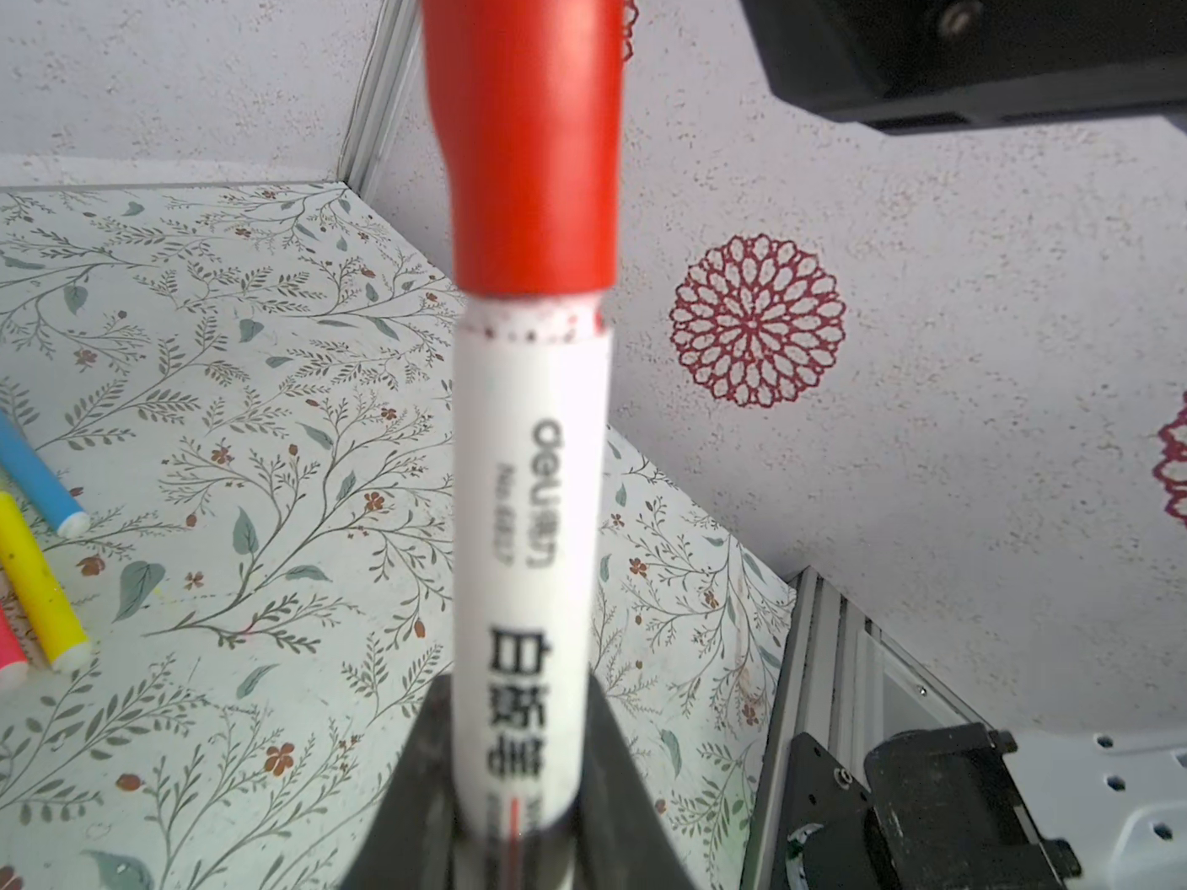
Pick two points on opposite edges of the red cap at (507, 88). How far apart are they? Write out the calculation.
Real span ≈ 1.6 cm
Opposite edges: (428, 88), (620, 88)
Span in the image = 620 - 428 = 192 px
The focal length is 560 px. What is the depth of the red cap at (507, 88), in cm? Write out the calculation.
Distance = focal length · real span / span in the image = 560 · 1.6 / 192 = 4.7 cm
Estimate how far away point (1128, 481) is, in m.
0.47
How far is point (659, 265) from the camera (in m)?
0.63
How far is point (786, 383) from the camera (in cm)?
58.7
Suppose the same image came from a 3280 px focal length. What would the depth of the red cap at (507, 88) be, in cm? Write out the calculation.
Distance = focal length · real span / span in the image = 3280 · 1.6 / 192 = 27.3 cm
